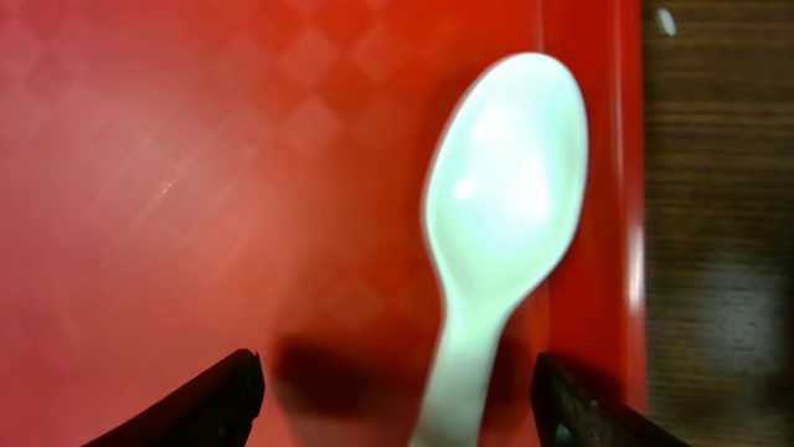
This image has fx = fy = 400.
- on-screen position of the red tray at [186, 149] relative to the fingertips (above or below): above
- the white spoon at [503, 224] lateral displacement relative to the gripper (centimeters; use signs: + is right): 2.5
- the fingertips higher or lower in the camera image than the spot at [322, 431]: higher
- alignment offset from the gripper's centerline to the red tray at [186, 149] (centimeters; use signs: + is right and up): (-5.4, 4.5)
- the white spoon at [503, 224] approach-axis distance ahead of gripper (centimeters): 1.1
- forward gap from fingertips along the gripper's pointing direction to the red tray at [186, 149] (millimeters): 30
